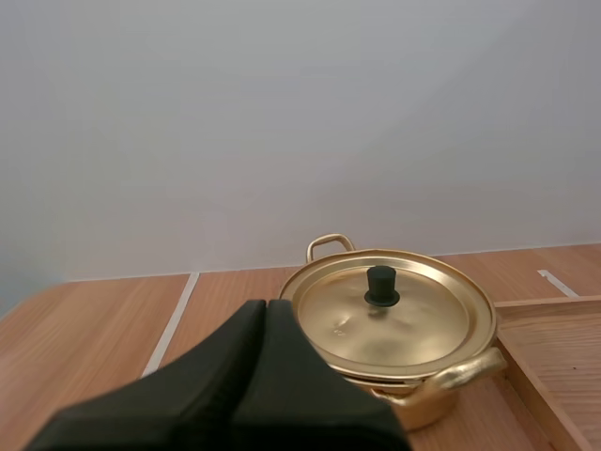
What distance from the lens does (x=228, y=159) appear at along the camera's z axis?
451mm

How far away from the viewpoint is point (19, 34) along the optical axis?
0.390 metres

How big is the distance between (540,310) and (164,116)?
1.492ft

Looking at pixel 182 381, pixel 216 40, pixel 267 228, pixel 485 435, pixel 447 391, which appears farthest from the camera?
pixel 267 228

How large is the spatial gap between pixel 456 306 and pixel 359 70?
276 millimetres

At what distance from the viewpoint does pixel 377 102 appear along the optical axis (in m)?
0.429

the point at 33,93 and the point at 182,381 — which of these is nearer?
the point at 182,381

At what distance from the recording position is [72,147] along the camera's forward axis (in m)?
0.439

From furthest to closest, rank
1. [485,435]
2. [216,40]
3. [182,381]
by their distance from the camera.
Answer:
[216,40] > [485,435] > [182,381]

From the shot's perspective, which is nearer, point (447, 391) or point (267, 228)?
point (447, 391)

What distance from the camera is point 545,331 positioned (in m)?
0.342

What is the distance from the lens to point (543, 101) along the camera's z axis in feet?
1.425

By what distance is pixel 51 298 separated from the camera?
47.8cm

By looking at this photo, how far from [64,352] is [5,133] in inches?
10.56

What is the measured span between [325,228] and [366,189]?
7.5 centimetres

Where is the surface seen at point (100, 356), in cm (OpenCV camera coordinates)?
(-20.5, 13.7, 36.5)

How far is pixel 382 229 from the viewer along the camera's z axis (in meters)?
0.494

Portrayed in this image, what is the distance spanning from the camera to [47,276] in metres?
0.508

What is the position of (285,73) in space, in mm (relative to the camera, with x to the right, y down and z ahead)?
(-22, -166, 413)

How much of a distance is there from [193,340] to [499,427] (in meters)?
0.283

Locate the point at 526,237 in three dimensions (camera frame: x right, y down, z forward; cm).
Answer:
(30.6, 2.3, 50.4)

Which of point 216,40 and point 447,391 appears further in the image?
point 216,40

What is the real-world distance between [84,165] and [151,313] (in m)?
0.200
